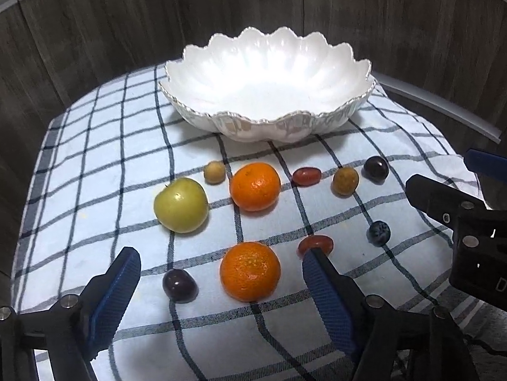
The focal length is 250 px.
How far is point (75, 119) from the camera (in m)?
0.401
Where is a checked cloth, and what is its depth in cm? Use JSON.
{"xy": [92, 215], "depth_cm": 25.7}
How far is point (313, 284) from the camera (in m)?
0.091
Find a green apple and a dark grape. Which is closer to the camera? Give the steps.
Green apple: pixel (180, 205), depth ≈ 20.6 cm
Dark grape: pixel (178, 285), depth ≈ 17.8 cm
Compare the depths: 17.8 < 20.6
Closer: dark grape
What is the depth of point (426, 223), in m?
0.188
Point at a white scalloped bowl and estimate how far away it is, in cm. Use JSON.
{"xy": [267, 95], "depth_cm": 35.3}
